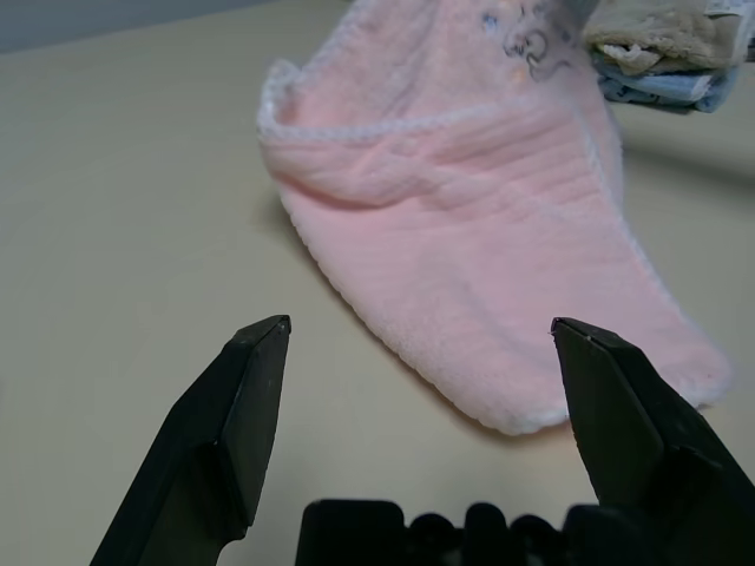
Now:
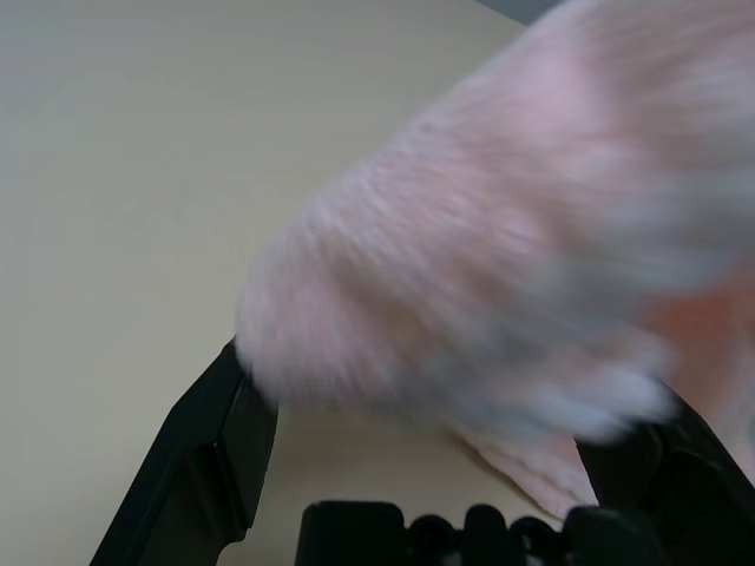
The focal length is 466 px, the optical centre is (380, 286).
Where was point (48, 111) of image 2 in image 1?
[53, 166]
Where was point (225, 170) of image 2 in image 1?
[200, 165]
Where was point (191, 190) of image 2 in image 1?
[181, 182]
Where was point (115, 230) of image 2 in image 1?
[140, 217]
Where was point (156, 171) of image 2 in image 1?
[150, 179]
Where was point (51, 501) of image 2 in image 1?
[174, 341]
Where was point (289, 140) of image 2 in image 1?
[238, 135]
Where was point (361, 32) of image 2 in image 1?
[264, 50]
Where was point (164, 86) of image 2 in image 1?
[128, 128]
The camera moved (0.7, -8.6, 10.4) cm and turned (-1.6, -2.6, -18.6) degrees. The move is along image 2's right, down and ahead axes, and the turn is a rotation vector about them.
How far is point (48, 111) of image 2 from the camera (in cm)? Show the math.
Same point in image 1: (53, 166)
Lens distortion: small
Without the rotation = (53, 166) rotated by (1.6, 2.6, 18.6) degrees = (136, 62)
Parallax in x = 136 - 48 = 88 px
Pixels from centre = 136 - 380 = -244 px
Depth = (focal length * move right - pixels from centre * move ahead) / parallax = (466 * 0.7 - (-244) * 10.4) / 88 = (326.2 - (-2537.6)) / 88 = 2863.8 / 88 = 32.5 cm
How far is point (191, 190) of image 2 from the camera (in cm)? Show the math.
Same point in image 1: (181, 182)
Lens distortion: small
Without the rotation = (181, 182) rotated by (1.6, 2.6, 18.6) degrees = (249, 116)
Parallax in y = 116 - 190 = -74 px
Pixels from centre = 116 - 286 = -170 px
Depth = (focal length * move down - pixels from centre * move ahead) / parallax = (466 * (-8.6) - (-170) * 10.4) / (-74) = (-4007.6 - (-1768)) / (-74) = -2239.6 / (-74) = 30.3 cm
